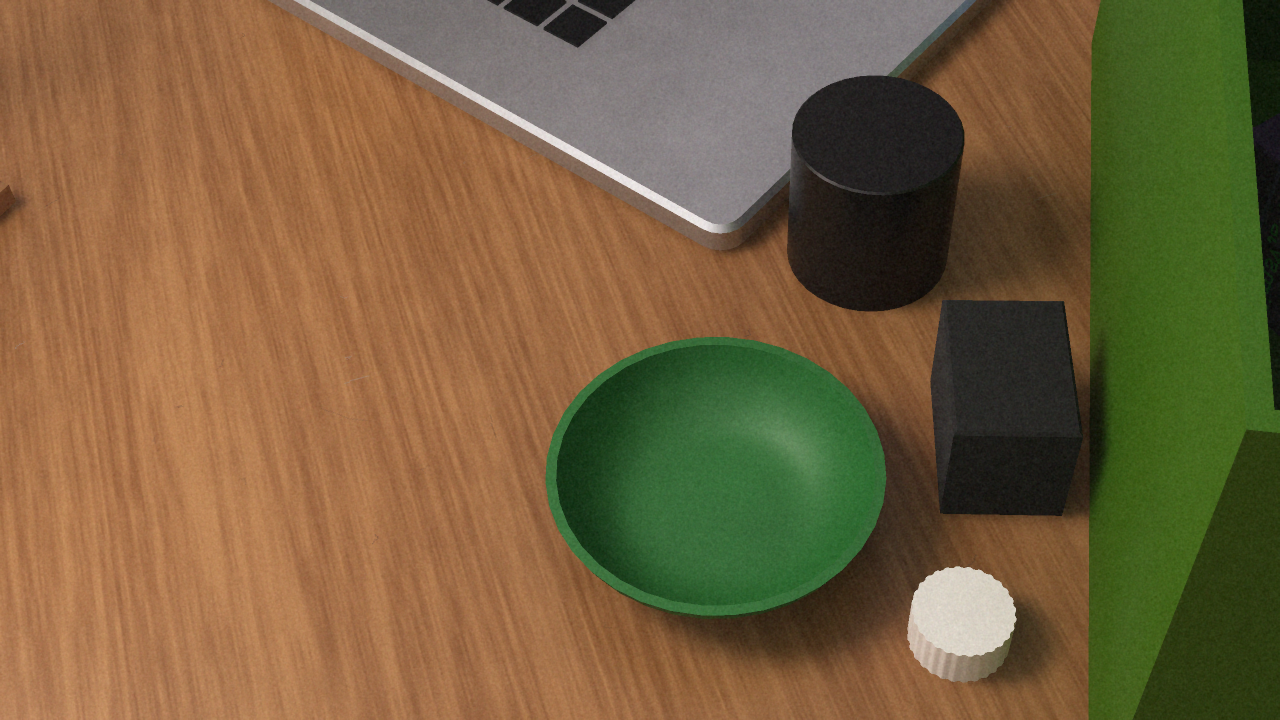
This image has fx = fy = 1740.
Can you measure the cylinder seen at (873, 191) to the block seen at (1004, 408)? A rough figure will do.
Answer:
8 centimeters.
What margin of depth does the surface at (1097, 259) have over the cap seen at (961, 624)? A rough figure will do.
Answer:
8 centimeters.
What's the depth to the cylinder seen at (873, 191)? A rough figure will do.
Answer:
51 centimeters.
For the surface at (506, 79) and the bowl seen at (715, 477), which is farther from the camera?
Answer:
The surface at (506, 79).
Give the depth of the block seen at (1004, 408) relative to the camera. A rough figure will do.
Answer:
47 centimeters.
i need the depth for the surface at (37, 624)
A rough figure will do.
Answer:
49 centimeters.
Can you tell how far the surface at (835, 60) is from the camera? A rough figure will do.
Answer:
60 centimeters.
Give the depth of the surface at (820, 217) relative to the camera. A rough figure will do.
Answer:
52 centimeters.
